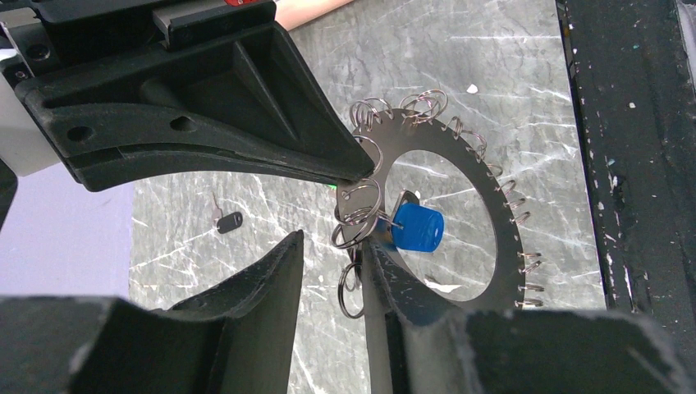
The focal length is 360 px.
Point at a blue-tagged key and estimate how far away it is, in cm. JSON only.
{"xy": [416, 234], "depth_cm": 17.3}
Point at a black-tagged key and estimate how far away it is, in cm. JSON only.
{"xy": [231, 222], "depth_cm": 48.7}
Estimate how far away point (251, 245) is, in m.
0.461
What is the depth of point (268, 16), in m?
0.157
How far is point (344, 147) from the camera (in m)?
0.163
